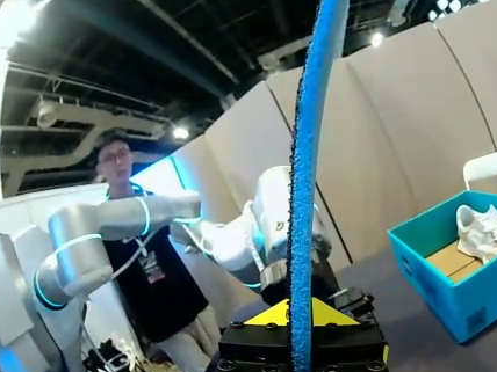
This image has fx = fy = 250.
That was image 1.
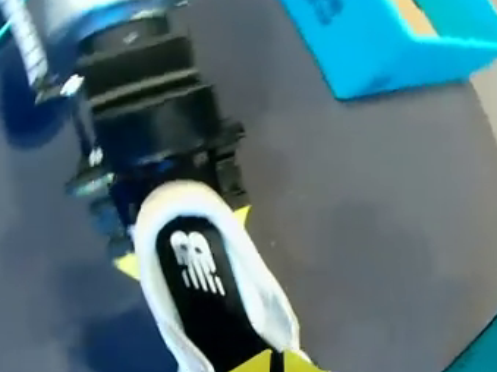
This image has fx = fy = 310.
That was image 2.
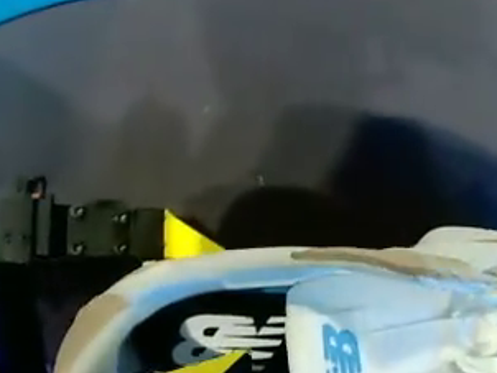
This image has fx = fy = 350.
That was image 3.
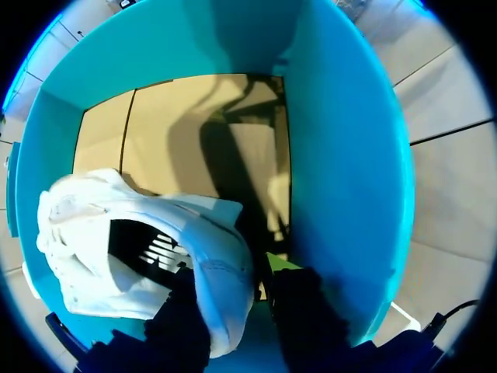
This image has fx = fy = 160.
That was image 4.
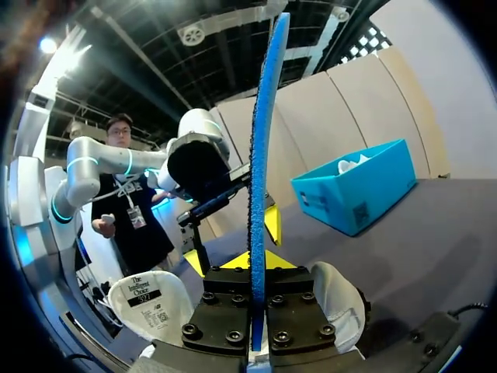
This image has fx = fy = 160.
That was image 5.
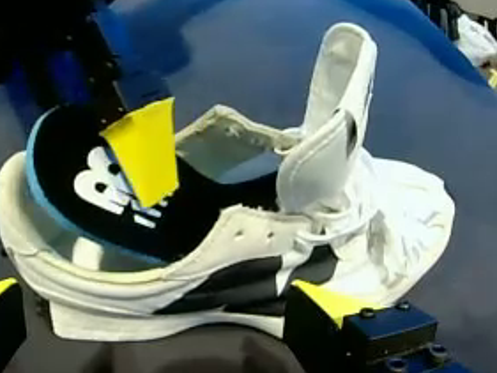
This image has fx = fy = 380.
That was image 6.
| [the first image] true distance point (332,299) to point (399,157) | 5.6 feet |
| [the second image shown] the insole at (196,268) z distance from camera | 0.8 feet |
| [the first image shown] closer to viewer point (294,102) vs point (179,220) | Point (179,220) |
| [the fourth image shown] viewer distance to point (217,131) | 0.6 feet |
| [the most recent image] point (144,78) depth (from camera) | 0.4 feet |
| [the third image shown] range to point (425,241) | 0.6 feet |
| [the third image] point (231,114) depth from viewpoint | 0.7 feet |
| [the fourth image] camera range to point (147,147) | 0.6 feet |
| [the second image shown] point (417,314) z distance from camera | 1.1 feet |
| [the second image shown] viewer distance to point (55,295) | 0.8 feet |
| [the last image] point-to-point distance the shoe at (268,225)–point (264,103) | 0.7 feet |
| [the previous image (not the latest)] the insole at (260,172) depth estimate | 0.2 feet |
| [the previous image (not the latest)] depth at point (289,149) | 5.9 feet |
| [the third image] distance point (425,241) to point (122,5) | 0.9 feet |
